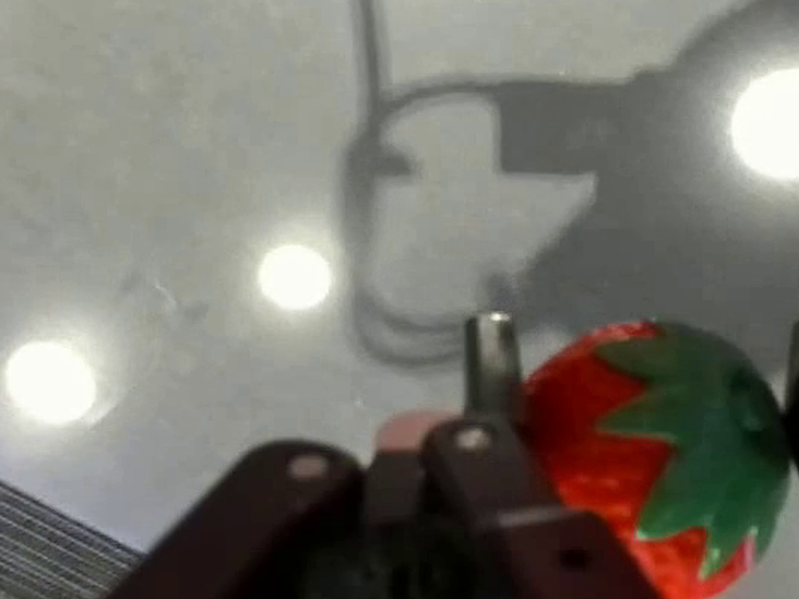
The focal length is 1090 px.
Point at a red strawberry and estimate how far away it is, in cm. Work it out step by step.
Position in the image: (662, 464)
Opposite edges: (569, 346), (769, 540)
Size in the image = sqrt((769 - 569)**2 + (540 - 346)**2) = 279 px
Physical size ~ 4.1 cm
Depth = focal length * physical size / size in the image = 1090 * 4.1 / 279 = 16.0 cm
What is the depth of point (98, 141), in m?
0.375
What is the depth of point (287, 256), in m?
0.388
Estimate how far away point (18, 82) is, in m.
0.368
